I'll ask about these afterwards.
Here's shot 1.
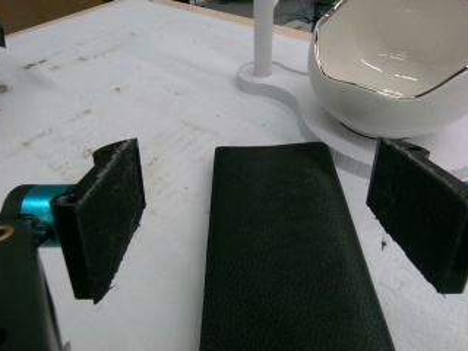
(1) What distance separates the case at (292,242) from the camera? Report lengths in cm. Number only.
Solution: 19.4
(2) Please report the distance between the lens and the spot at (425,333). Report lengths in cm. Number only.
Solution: 17.1
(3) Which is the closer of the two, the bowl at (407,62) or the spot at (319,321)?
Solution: spot at (319,321)
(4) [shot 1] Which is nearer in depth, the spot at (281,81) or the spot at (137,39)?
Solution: spot at (281,81)
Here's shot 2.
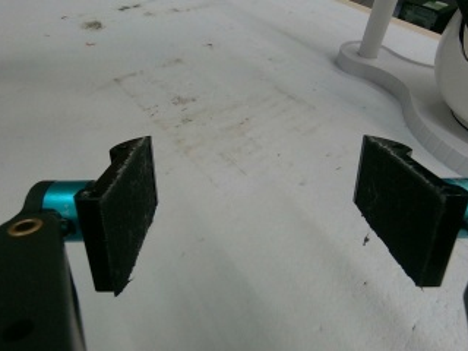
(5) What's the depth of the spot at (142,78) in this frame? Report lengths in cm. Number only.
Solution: 31.3
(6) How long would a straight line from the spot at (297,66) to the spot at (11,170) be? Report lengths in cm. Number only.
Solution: 27.6
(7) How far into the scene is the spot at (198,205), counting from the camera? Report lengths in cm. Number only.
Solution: 20.5
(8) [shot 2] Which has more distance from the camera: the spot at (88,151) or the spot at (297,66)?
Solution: spot at (297,66)
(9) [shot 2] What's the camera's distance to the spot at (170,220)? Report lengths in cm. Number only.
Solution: 19.7
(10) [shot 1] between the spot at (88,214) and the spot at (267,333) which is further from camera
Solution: spot at (267,333)
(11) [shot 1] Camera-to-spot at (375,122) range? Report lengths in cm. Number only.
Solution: 23.7
